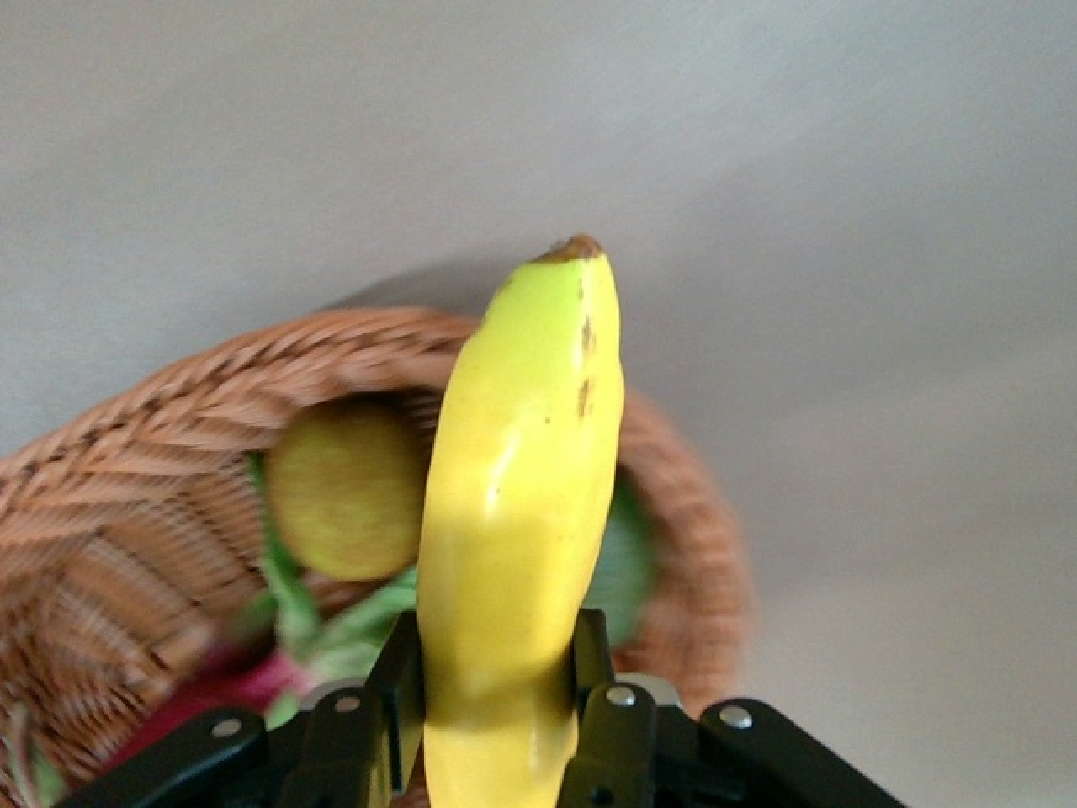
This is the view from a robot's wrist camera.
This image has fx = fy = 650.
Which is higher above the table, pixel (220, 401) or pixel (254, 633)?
Pixel (220, 401).
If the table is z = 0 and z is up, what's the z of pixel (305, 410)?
4.2 cm.
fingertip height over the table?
12.5 cm.
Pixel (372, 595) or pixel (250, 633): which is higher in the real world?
Pixel (372, 595).
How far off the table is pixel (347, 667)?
5.7 cm.
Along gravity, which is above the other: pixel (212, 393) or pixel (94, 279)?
Pixel (212, 393).
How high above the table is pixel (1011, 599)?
0.0 cm.
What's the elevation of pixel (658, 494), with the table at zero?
6.8 cm.
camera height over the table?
26.4 cm.
